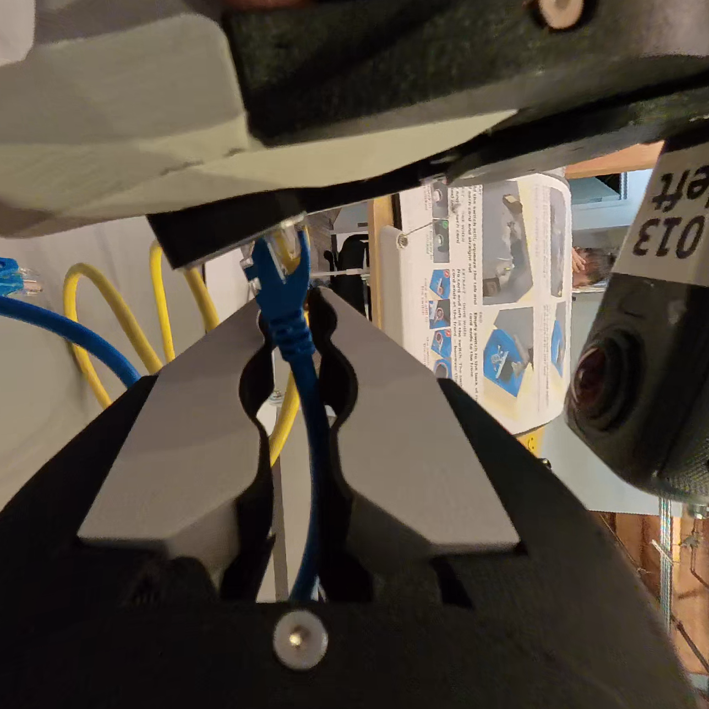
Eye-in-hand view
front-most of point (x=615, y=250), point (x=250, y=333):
point (x=250, y=333)
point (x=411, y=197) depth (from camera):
40.0 cm
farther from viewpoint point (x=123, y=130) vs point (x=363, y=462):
point (x=363, y=462)
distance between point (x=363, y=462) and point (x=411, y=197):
36.3 cm
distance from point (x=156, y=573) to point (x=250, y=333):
5.9 cm
